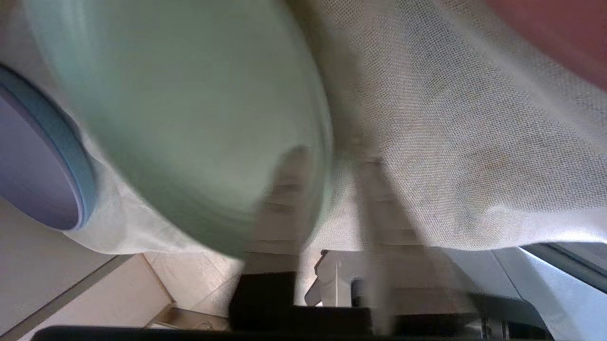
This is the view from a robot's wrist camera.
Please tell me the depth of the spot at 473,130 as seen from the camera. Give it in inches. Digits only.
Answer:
4.9
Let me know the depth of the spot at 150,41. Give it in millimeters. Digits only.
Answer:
163
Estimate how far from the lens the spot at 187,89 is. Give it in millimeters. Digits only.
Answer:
170
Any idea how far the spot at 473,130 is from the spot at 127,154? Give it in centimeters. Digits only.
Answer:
20.4
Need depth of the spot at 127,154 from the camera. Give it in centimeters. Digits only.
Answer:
20.1
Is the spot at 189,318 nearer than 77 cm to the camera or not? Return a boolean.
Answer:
False
